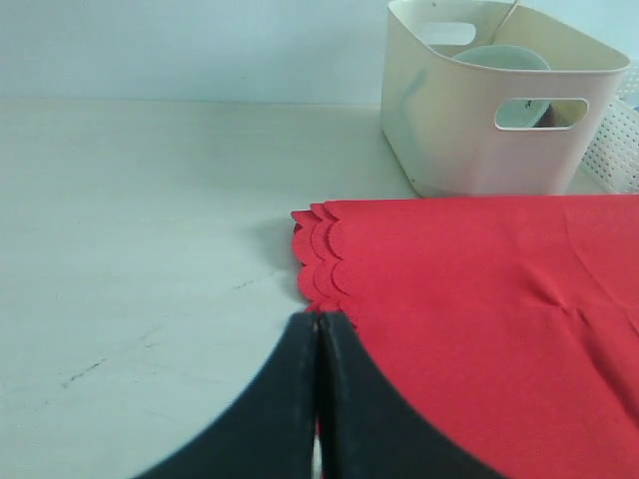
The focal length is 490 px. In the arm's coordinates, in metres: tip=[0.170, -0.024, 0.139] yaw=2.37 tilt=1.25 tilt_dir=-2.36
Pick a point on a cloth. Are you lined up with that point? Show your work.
Cloth: at (480, 299)
Going straight down, the gripper lands: below the picture
Error right in the picture ≈ 0.130 m
Error up in the picture ≈ 0.176 m
Picture right, in the arm's axes = (cos(yaw), sin(yaw)) = (cos(2.37), sin(2.37)) = (-0.717, 0.697)
Picture up, in the arm's axes = (-sin(yaw), cos(yaw)) = (-0.697, -0.717)
Move = error right · picture right + error up · picture up = 0.130 · (-0.717, 0.697) + 0.176 · (-0.697, -0.717) = (-0.216, -0.036) m
Goal = tip + move = (0.170, -0.024) + (-0.216, -0.036) = (-0.046, -0.060) m
Length of the move = √((-0.216)² + (-0.036)²) = 0.219 m
Lined up (within 0.02 m)? 0.219 ≥ 0.02, so no
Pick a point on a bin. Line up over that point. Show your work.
Bin: at (469, 140)
Going straight down, the gripper lands: below the picture
Error right in the picture ≈ 0.134 m
Error up in the picture ≈ 0.297 m
Picture right, in the arm's axes = (cos(yaw), sin(yaw)) = (cos(2.37), sin(2.37)) = (-0.717, 0.697)
Picture up, in the arm's axes = (-sin(yaw), cos(yaw)) = (-0.697, -0.717)
Move = error right · picture right + error up · picture up = 0.134 · (-0.717, 0.697) + 0.297 · (-0.697, -0.717) = (-0.303, -0.120) m
Goal = tip + move = (0.170, -0.024) + (-0.303, -0.120) = (-0.133, -0.144) m
Length of the move = √((-0.303)² + (-0.120)²) = 0.326 m
Lined up to begin with (within 0.02 m)? 0.326 ≥ 0.02, so no
